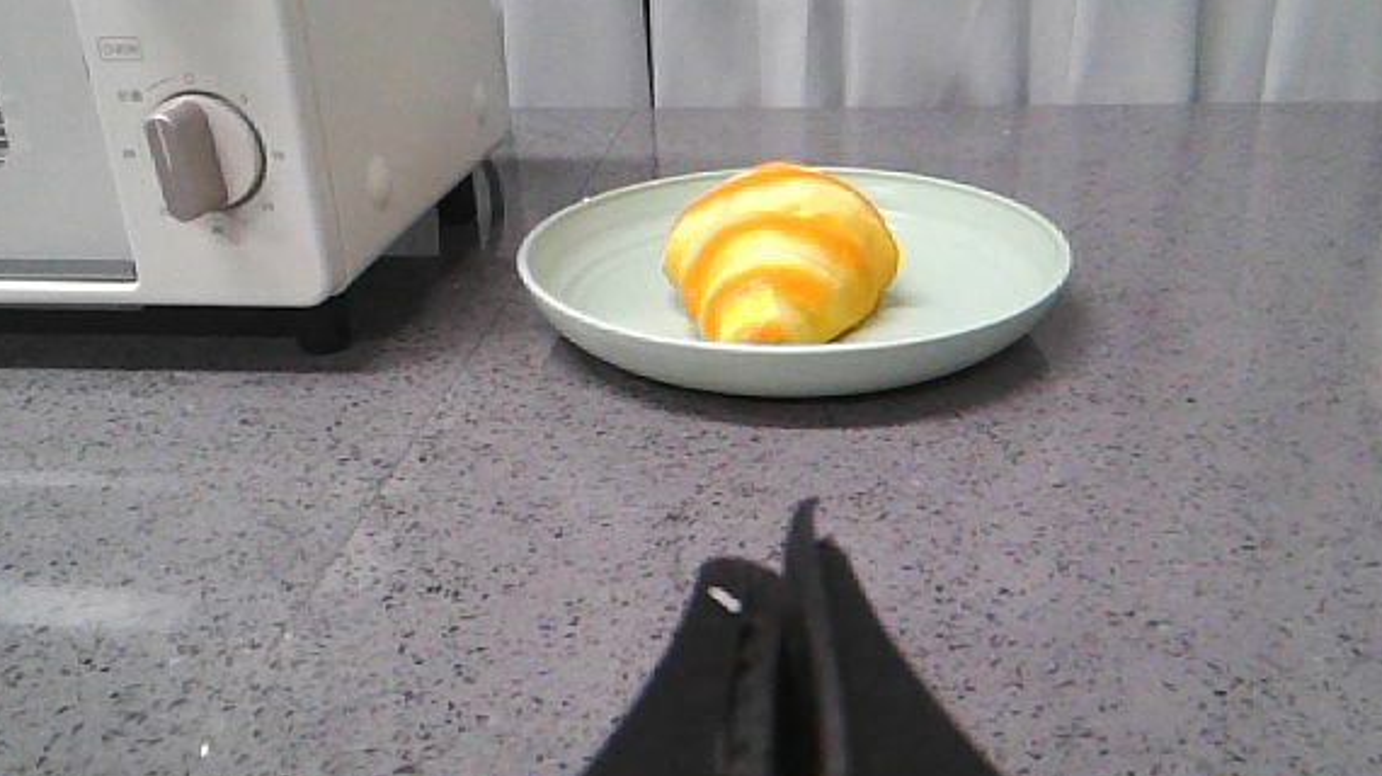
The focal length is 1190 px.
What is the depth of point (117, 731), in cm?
24.6
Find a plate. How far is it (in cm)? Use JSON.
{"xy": [985, 263], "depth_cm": 46.2}
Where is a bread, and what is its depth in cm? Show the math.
Location: (779, 255)
Edges: (687, 312), (873, 207)
Apparent span = √((873 − 687)² + (312 − 207)²) = 214 px
Real span ≈ 7.5 cm
Depth = focal length × real span / apparent span = 1190 × 7.5 / 214 = 41.7 cm
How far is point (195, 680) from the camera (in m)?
0.260
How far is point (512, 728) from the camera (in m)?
0.244
